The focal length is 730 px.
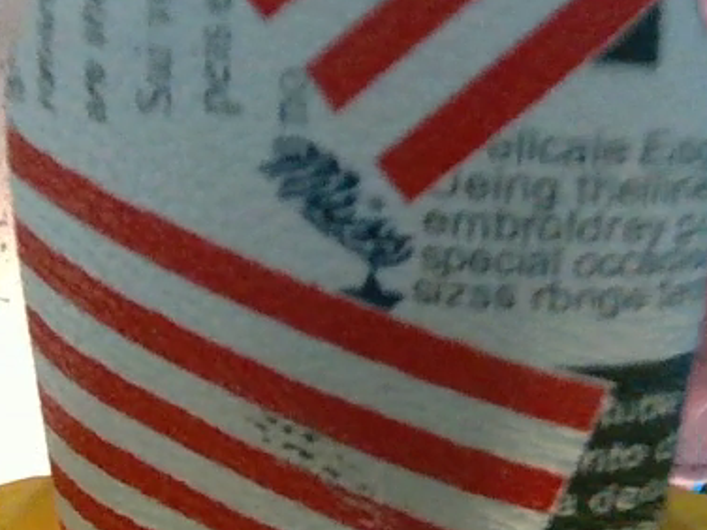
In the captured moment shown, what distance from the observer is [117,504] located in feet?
0.234

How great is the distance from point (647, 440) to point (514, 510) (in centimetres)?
1.3

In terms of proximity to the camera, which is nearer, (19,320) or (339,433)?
(339,433)

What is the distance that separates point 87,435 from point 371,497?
27 mm

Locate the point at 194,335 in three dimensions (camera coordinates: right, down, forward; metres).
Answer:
(-0.013, 0.006, 0.061)

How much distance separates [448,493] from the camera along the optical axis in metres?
0.064

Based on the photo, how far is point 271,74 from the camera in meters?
0.053

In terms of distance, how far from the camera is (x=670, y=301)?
0.189 feet

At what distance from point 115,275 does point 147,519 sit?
0.026m

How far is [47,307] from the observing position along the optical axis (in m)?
0.064

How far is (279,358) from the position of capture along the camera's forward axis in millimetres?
60

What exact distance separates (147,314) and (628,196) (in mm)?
39

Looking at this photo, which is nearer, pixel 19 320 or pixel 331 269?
pixel 331 269

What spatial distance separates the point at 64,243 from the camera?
0.060m

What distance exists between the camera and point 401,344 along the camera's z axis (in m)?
0.059

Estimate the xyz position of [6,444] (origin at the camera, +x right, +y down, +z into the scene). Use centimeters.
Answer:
(-8.6, 4.4, 17.8)

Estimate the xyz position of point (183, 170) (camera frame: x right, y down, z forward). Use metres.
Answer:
(-0.013, -0.007, 0.056)

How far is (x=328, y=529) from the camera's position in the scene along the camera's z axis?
67mm

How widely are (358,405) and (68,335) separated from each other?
1.04 inches

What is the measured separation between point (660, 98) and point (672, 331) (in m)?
0.019
